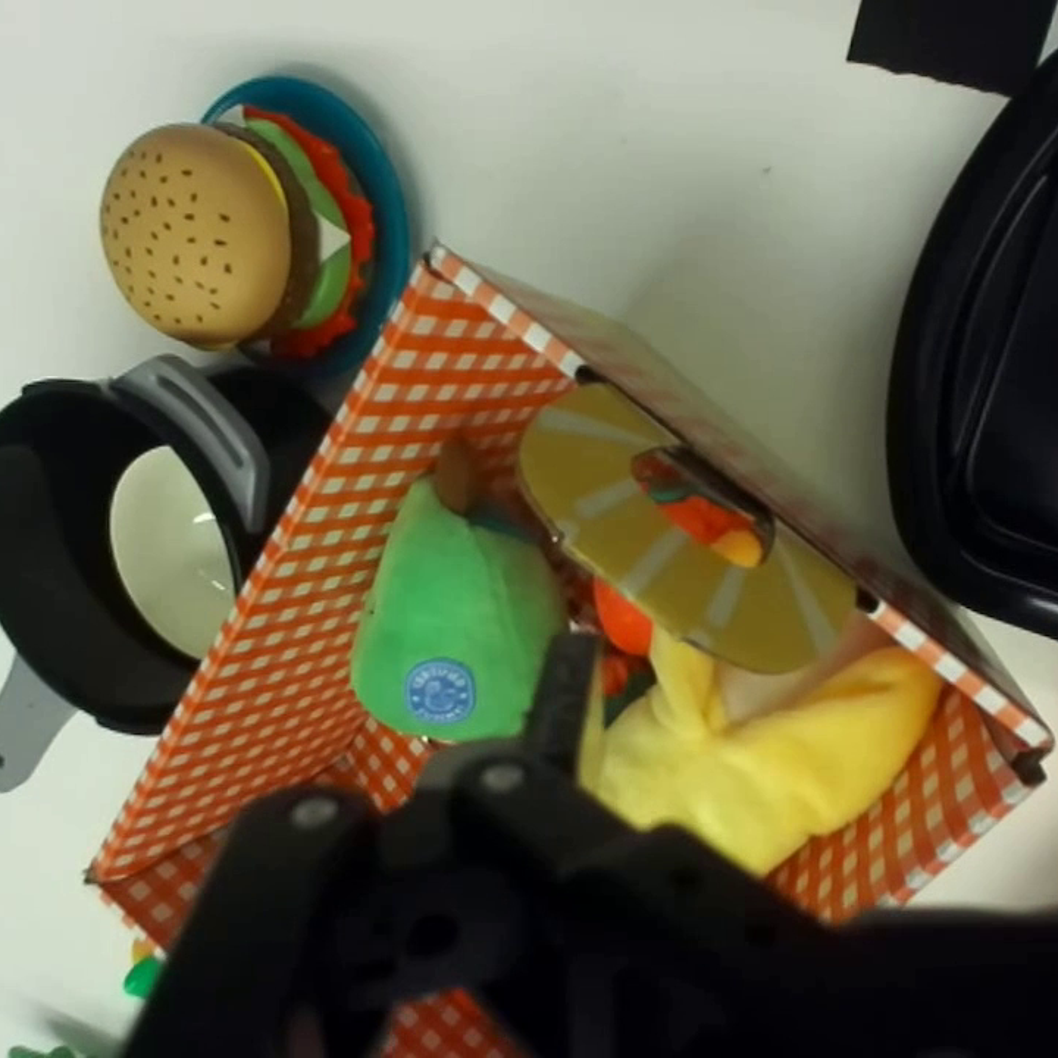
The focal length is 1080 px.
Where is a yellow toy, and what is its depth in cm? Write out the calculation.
Location: (764, 757)
Endpoints: (652, 690), (889, 786)
Apparent span = √((889 − 652)² + (786 − 690)²) = 256 px
Actual span ≈ 6.6 cm
Distance = focal length × actual span / apparent span = 1080 × 6.6 / 256 = 27.8 cm
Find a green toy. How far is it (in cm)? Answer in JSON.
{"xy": [454, 625], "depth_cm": 29.4}
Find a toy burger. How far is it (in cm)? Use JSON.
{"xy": [196, 234], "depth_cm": 31.3}
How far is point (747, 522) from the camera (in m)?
0.237
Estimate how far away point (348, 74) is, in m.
0.358
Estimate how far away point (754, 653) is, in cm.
21.2
